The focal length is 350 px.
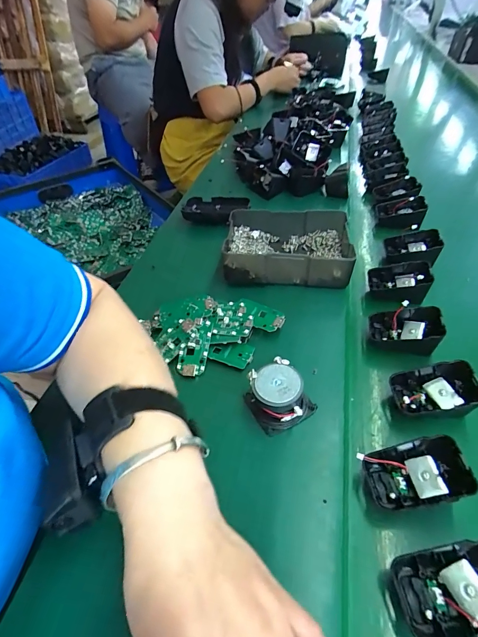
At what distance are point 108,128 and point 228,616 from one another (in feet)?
7.490

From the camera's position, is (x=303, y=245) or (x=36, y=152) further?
(x=36, y=152)

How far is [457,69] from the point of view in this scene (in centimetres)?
131.2

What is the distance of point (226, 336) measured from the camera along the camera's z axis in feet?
1.225

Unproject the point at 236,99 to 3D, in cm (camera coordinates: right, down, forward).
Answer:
(-0.6, -63.8, 100.1)

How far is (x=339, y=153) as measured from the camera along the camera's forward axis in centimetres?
80.4

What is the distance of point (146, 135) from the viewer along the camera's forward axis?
5.156ft

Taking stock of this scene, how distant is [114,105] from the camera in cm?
156.5

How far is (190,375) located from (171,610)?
0.703 feet

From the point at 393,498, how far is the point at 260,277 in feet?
0.892

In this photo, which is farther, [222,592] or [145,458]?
[145,458]

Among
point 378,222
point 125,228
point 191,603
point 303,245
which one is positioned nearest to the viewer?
point 191,603

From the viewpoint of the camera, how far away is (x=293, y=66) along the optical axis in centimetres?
111.3

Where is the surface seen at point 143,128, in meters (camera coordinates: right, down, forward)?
(-0.432, -0.861, 1.560)

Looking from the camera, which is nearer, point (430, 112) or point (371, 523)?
point (371, 523)

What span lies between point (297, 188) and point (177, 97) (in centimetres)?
72.4

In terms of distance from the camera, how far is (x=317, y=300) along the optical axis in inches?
16.97

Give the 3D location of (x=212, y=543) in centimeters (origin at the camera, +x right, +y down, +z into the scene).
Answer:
(-1.4, 11.4, 17.7)

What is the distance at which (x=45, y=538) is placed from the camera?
236mm

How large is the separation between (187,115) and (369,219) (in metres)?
0.813

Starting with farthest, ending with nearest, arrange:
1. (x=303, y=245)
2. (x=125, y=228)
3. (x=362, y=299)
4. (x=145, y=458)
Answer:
(x=125, y=228) > (x=303, y=245) > (x=362, y=299) > (x=145, y=458)

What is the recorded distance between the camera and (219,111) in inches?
40.49

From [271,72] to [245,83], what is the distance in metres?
0.133
